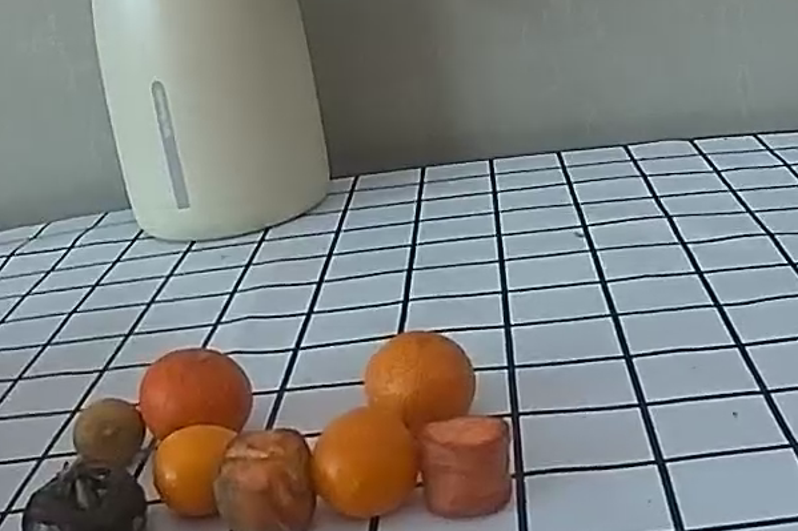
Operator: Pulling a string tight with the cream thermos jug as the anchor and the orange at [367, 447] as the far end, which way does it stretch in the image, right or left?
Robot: right
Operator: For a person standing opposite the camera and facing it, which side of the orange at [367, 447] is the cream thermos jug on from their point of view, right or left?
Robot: right
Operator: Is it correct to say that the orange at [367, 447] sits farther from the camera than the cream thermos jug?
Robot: no
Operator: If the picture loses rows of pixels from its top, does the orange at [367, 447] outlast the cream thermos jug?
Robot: yes
